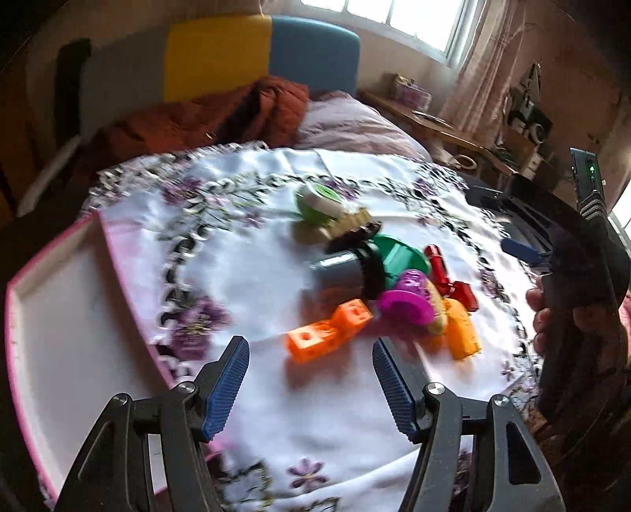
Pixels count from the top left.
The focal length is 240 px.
Looking at this picture, how long is the orange block, in centimetres? Reply in plain English. -> Around 7.1 centimeters long.
Check which of the white embroidered tablecloth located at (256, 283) and the orange block is farther from the camera. Reply in plain English. -> Probably the white embroidered tablecloth.
Would you say the grey-and-black cylinder or the rust jacket is farther from the camera? Reply in plain English. -> I'd go with the rust jacket.
